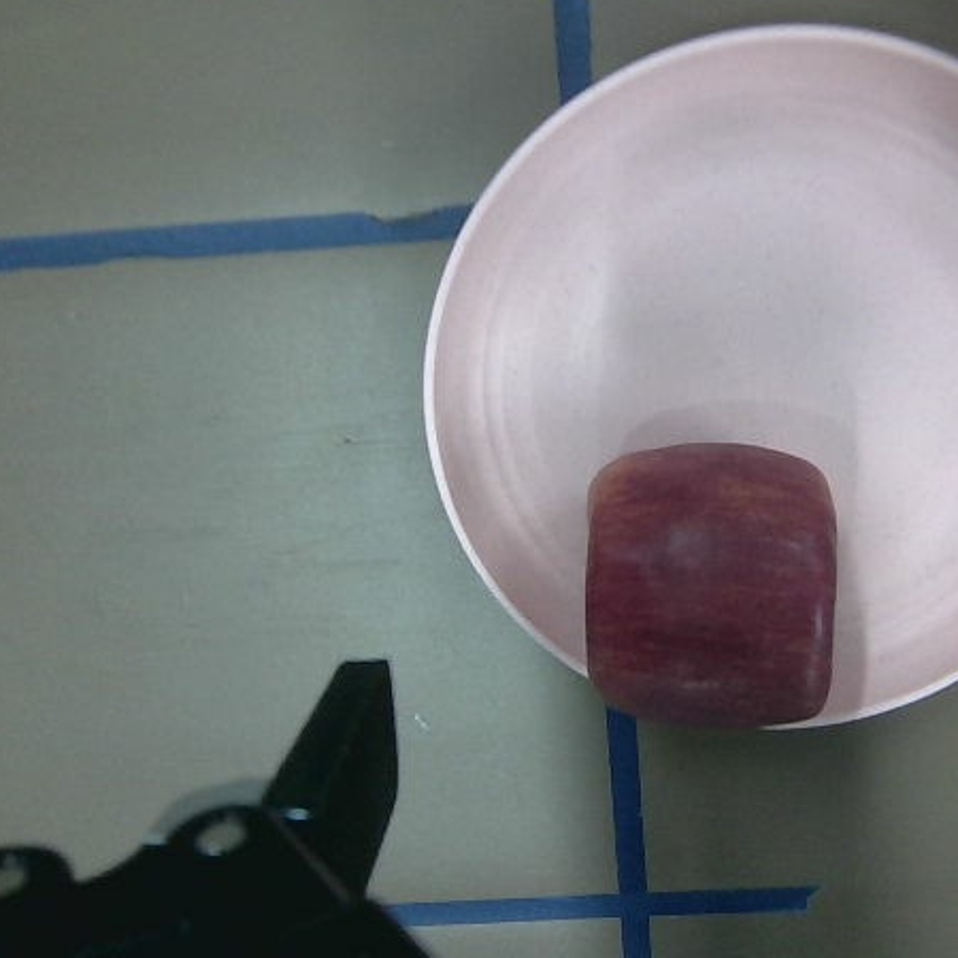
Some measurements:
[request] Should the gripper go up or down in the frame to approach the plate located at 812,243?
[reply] up
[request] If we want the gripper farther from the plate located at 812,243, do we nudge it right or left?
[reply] left
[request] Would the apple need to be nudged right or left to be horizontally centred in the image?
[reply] left
